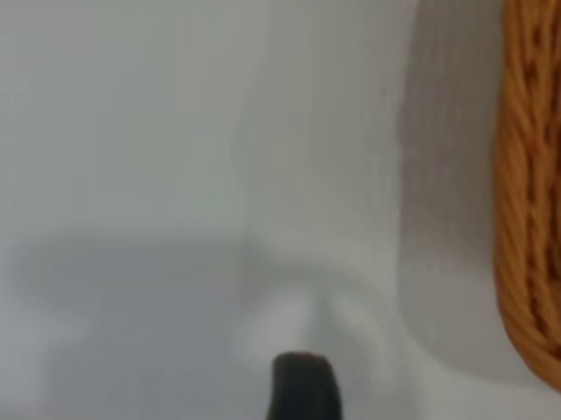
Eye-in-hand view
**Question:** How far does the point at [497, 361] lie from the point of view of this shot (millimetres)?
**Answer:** The camera is 379 millimetres from the point at [497, 361].

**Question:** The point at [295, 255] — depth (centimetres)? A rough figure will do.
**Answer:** Looks like 38 centimetres.

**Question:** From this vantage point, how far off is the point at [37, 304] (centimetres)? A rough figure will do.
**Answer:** Approximately 37 centimetres.

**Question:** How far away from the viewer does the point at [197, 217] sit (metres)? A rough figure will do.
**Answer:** The depth is 0.38 metres.

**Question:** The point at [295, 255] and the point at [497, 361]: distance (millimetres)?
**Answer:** About 86 millimetres apart.

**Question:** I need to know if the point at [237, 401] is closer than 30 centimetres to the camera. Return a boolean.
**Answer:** false

